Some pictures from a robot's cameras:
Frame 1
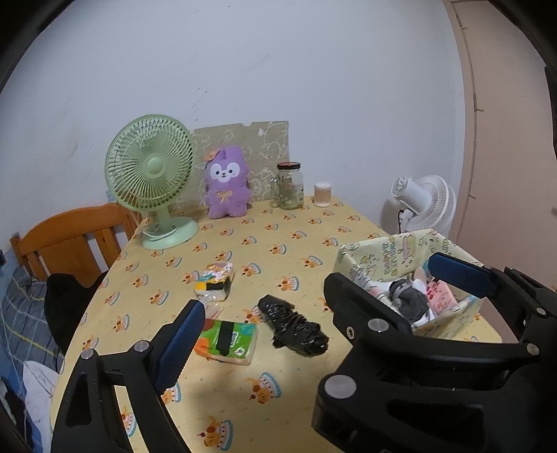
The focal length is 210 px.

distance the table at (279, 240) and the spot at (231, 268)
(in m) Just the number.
0.157
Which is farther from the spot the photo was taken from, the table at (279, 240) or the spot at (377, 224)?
spot at (377, 224)
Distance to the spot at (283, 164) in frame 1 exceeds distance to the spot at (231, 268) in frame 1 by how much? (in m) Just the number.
0.237
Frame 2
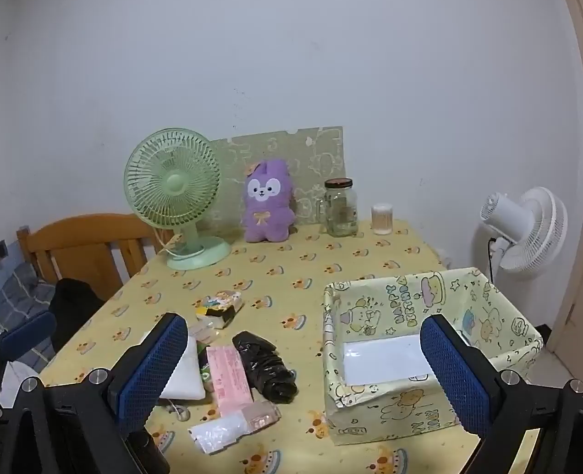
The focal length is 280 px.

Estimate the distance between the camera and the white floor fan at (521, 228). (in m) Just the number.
0.585
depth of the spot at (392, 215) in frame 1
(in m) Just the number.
0.921
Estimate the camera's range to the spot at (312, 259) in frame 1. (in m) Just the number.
0.420
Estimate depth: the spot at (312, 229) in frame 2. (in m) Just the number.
0.785
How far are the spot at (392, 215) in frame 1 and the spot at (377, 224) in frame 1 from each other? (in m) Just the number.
0.096
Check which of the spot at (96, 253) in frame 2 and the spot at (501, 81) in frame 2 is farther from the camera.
spot at (96, 253) in frame 2
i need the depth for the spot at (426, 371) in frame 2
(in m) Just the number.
0.266
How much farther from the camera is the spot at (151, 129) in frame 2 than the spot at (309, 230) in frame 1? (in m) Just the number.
0.225
